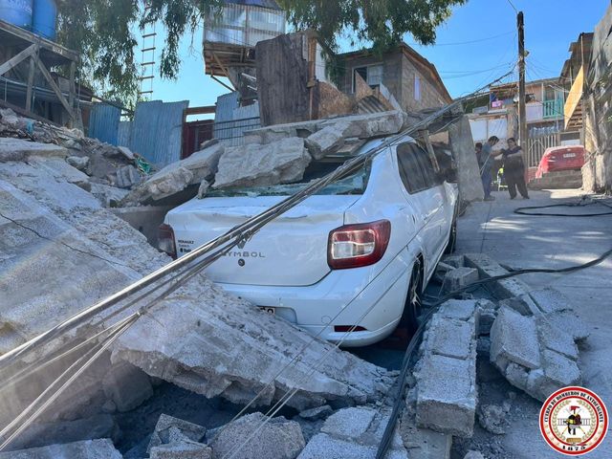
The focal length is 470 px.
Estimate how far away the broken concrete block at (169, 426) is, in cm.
220.9
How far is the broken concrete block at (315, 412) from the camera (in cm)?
243.9
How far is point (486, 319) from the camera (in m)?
3.451
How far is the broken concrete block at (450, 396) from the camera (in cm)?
222.8
